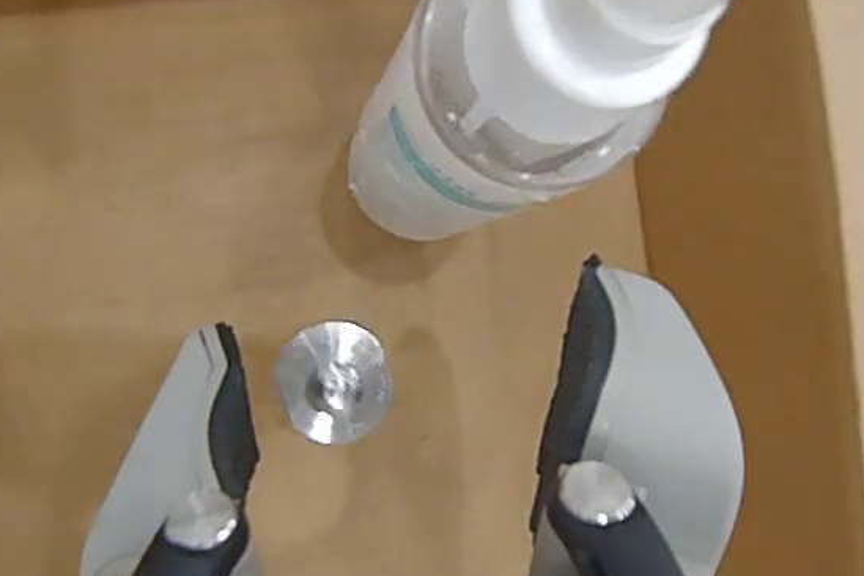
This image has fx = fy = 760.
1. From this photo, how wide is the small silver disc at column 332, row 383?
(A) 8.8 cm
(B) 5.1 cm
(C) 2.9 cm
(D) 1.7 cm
(C)
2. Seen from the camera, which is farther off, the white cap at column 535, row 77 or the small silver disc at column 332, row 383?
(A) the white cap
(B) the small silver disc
(B)
